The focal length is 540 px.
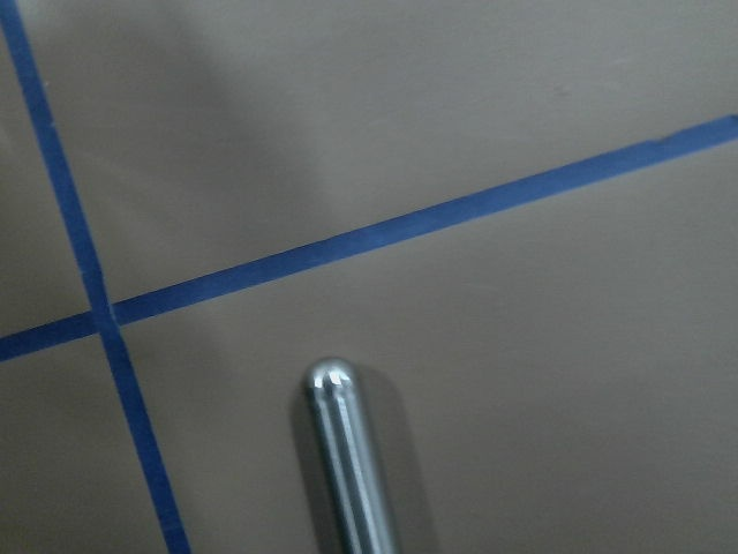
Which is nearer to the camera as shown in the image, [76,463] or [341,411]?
[341,411]

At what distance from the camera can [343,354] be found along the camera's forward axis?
21.9cm

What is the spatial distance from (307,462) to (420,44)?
6.87 inches

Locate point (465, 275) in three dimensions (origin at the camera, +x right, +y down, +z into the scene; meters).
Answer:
(0.038, -0.002, 0.214)

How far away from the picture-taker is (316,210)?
21.8 cm

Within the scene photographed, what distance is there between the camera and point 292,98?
216 millimetres

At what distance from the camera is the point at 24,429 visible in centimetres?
23.2

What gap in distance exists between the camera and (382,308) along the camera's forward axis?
21.7 centimetres

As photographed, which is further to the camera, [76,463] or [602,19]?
[76,463]

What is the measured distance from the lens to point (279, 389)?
222 millimetres

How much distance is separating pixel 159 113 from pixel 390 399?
0.151m

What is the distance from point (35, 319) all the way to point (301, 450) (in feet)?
0.418

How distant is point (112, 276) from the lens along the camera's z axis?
226 millimetres

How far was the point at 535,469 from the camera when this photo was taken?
21.5cm

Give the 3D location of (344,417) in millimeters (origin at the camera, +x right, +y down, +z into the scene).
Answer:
(-10, 53, 206)

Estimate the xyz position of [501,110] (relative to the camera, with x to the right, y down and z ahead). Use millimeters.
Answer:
(51, -66, 210)

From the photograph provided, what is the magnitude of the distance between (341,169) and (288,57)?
1.95 inches

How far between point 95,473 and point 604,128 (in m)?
0.254

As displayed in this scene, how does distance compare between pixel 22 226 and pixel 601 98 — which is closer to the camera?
pixel 601 98

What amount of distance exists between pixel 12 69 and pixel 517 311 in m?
0.233

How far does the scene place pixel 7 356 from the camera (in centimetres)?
23.1
